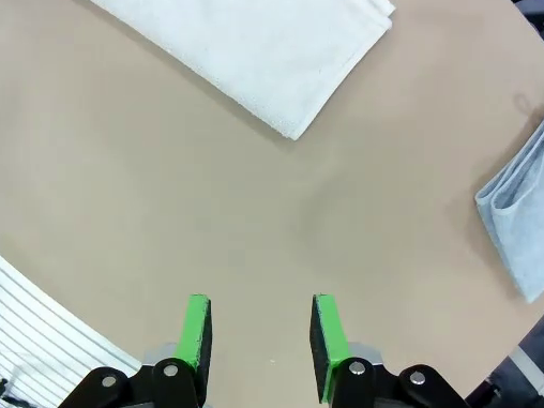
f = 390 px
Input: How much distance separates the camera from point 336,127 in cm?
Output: 36.5 cm
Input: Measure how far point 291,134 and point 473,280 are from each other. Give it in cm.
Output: 27.0 cm
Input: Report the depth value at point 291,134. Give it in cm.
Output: 36.3 cm
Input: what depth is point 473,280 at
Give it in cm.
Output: 40.9 cm
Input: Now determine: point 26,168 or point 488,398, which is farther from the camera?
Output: Point 488,398
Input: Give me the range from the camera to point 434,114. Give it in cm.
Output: 36.5 cm
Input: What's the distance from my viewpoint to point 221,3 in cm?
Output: 33.3 cm
